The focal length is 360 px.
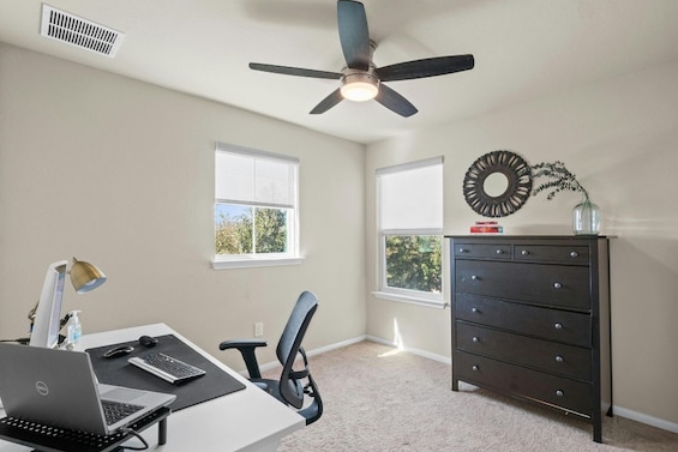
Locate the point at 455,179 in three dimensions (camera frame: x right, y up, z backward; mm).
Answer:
(1156, 464, -3614)

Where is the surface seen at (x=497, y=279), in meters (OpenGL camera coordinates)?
(1.20, -0.41, -2.75)

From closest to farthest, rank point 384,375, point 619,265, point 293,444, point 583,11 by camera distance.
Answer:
point 583,11 → point 293,444 → point 619,265 → point 384,375

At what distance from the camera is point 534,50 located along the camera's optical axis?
228 centimetres

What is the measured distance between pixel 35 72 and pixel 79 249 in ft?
3.81

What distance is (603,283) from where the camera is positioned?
2575mm

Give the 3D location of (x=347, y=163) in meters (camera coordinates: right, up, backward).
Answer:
(0.10, 0.73, -4.29)

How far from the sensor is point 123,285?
2629mm

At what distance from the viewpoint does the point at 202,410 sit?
119cm

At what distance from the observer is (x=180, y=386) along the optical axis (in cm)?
138

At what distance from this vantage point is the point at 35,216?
2309 mm

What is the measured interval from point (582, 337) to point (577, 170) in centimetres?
128

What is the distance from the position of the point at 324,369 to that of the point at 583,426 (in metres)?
2.05

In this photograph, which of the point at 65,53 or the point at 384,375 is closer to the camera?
the point at 65,53

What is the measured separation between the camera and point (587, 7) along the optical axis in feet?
6.14

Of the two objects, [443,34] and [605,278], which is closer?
[443,34]

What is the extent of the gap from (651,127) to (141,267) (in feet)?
12.4

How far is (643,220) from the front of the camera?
2.54 metres

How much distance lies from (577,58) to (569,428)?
2.44 m

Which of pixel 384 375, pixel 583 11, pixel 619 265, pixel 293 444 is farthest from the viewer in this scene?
pixel 384 375

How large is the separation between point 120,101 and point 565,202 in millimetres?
3474

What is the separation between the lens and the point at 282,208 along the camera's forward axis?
145 inches
